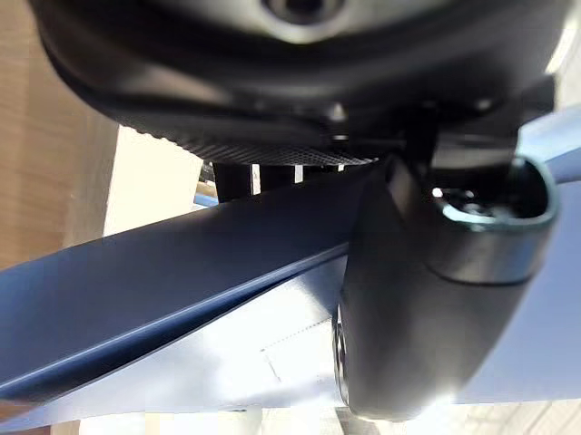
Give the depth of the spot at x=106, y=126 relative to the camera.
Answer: approximately 4.1 inches
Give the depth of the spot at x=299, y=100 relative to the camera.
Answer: approximately 1.8 inches
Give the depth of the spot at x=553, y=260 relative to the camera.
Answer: approximately 3.1 inches
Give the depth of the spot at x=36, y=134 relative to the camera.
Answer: approximately 3.9 inches
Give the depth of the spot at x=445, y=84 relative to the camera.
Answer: approximately 1.7 inches
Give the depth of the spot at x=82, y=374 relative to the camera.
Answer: approximately 3.0 inches
